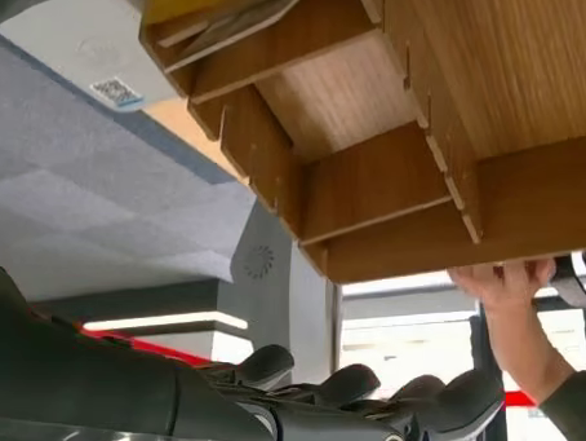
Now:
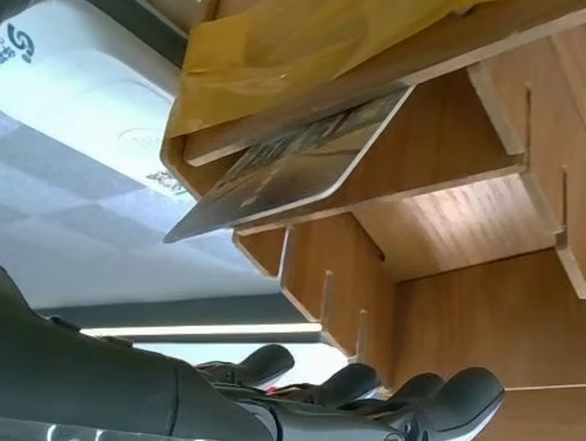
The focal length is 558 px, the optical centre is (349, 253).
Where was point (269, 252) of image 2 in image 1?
[212, 116]
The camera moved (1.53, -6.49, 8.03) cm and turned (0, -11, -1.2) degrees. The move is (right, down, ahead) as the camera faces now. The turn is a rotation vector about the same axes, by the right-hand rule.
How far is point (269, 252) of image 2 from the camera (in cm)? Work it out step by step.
Match in image 1: (212, 116)
Lens distortion: small
With the camera's turn undone = (212, 116) rotated by (0, 11, 1.2) degrees = (325, 118)
Parallax in y = 118 − 252 = -134 px
Pixels from centre = 118 − 253 = -135 px
Depth = (focal length × move down − pixels from centre × move ahead) ÷ parallax = (558 × (-6.49) − (-135) × 8.03) ÷ (-134) = (-3621.42 − (-1084.05)) ÷ (-134) = -2537.37 ÷ (-134) = 18.9 cm
